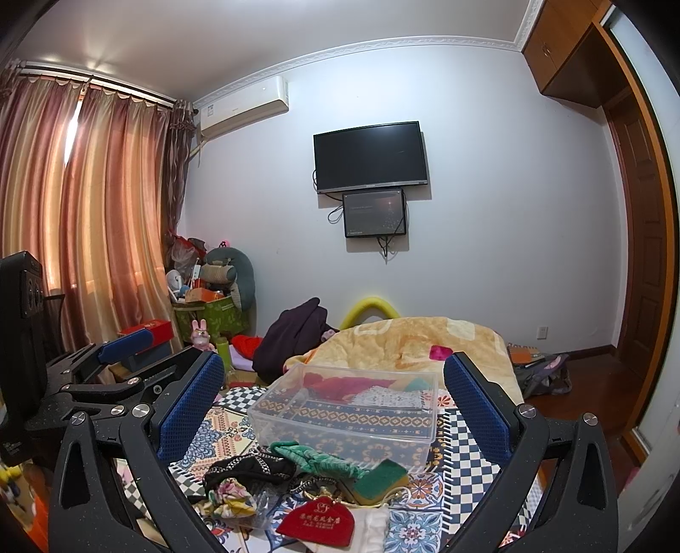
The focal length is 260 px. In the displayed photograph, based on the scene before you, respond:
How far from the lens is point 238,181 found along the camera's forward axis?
193.2 cm

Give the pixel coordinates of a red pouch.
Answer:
(319,521)

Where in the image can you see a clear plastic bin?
[352,416]

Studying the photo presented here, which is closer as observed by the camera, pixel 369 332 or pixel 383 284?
pixel 369 332

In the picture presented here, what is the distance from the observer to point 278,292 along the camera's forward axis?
196.2cm

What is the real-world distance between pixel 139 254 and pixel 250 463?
1.941 m

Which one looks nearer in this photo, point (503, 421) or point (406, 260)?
point (503, 421)

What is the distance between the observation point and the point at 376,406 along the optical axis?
427 mm

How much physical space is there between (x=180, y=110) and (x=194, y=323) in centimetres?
203.1

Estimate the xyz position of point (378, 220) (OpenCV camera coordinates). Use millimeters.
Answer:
(284, -387, 1592)

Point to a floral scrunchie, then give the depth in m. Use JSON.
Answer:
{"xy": [230, 495], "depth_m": 0.195}

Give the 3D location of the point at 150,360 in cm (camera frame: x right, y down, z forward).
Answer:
(-87.1, 37.6, 100.2)

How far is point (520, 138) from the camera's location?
1.254 meters

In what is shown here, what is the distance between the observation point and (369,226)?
1613 mm

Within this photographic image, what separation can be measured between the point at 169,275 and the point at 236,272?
60.0 cm

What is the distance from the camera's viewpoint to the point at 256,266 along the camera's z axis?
6.509 feet

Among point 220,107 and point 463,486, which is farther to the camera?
point 220,107

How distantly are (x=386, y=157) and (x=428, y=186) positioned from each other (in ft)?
1.062

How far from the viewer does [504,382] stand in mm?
621

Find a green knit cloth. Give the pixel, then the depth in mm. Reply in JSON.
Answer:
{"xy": [319, 460], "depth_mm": 246}

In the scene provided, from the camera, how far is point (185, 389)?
3.11 inches

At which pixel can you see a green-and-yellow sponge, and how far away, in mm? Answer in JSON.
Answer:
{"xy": [379, 483], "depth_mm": 234}
